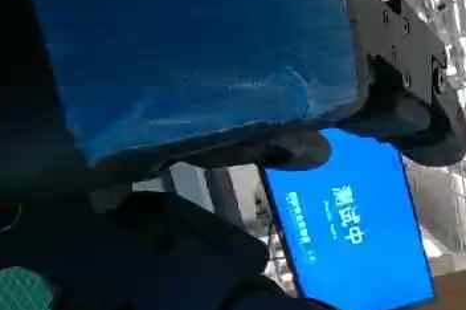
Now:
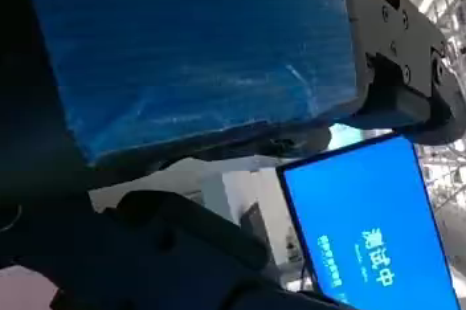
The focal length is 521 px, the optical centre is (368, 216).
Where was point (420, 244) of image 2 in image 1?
[391, 203]
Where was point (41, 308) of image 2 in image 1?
out of view
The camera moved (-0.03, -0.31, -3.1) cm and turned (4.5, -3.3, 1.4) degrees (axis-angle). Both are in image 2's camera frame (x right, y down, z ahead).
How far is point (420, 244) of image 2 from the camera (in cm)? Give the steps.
Match in image 1: (391, 203)
Lens distortion: small
Corrected for the turn = (391, 203) rotated by (-4.5, 3.3, -1.4) degrees = (421, 243)
Parallax in x = 421 − 420 = 1 px, too small to triangulate
Depth by eye ≈ 125.1 cm
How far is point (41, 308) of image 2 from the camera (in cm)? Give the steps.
Match in image 1: out of view, so can't triangulate
Depth by eye ≈ 30.9 cm
